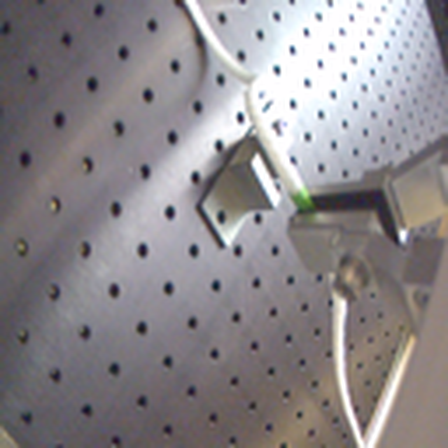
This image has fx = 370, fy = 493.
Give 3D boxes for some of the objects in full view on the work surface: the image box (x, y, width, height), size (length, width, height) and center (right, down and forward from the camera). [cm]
1. metal bracket: [200, 136, 80, 109]; [5.3, 3.0, 2.9]; [1.4, -1.6, 23.7] cm

